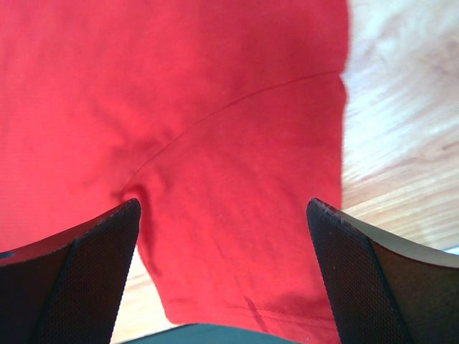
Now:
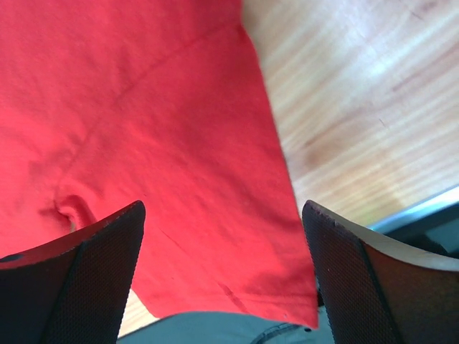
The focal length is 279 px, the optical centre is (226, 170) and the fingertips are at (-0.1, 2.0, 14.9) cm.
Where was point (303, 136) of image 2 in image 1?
[362, 172]
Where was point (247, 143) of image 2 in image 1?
[315, 168]
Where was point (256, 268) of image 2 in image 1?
[287, 287]
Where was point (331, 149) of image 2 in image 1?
[383, 187]
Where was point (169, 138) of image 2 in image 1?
[249, 151]
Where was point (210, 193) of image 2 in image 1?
[268, 206]
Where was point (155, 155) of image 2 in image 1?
[230, 163]
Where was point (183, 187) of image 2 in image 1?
[245, 196]
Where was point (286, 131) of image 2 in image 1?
[350, 165]
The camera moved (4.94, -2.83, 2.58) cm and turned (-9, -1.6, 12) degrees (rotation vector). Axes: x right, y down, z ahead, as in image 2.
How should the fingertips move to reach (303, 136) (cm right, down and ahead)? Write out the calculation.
Same point in image 1: (362, 172)
Lens distortion: small
Corrected for the turn = (362, 172) rotated by (9, 1.6, -12) degrees = (367, 98)
Disparity in x = 367 - 303 = 64 px
Pixels from centre = 367 - 226 = 141 px
Depth = (focal length · move right - pixels from centre · move ahead) / disparity = (279 · 4.94 - 141 · 2.58) / 64 = (1378.26 - 363.78) / 64 = 1014.48 / 64 = 15.9 cm
Right of the camera = (x - centre x) · depth / focal length = (303 - 226) · 15.9 / 279 = 4.4 cm
Down from the camera = (y - centre y) · depth / focal length = (136 - 170) · 15.9 / 279 = -1.9 cm
From the fingertips = (right, down, depth) - fingertips = (4.4, -1.9, 15.9) - (-0.1, 2.0, 14.9) = (4.5, -3.9, 1.0) cm
Between the fingers? no
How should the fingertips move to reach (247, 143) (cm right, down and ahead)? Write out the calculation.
Same point in image 1: (315, 168)
Lens distortion: small
Corrected for the turn = (315, 168) rotated by (9, 1.6, -12) degrees = (318, 104)
Disparity in x = 318 - 247 = 71 px
Pixels from centre = 318 - 226 = 92 px
Depth = (focal length · move right - pixels from centre · move ahead) / disparity = (279 · 4.94 - 92 · 2.58) / 71 = (1378.26 - 237.36) / 71 = 1140.9 / 71 = 16.1 cm
Right of the camera = (x - centre x) · depth / focal length = (247 - 226) · 16.1 / 279 = 1.2 cm
Down from the camera = (y - centre y) · depth / focal length = (143 - 170) · 16.1 / 279 = -1.6 cm
From the fingertips = (right, down, depth) - fingertips = (1.2, -1.6, 16.1) - (-0.1, 2.0, 14.9) = (1.3, -3.6, 1.2) cm
Between the fingers? no
